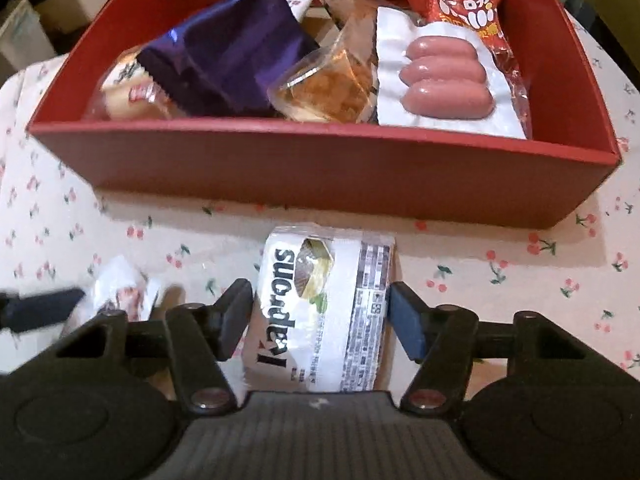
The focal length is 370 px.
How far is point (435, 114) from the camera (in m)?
0.161
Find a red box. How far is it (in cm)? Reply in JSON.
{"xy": [417, 173], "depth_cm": 14.1}
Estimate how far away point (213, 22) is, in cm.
16.4
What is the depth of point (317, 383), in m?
0.124
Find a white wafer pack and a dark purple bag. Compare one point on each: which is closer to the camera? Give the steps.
White wafer pack: pixel (316, 325), depth ≈ 13.2 cm
Dark purple bag: pixel (217, 64), depth ≈ 16.5 cm
Compare the depths: 13.2 < 16.5
Closer to the camera: white wafer pack
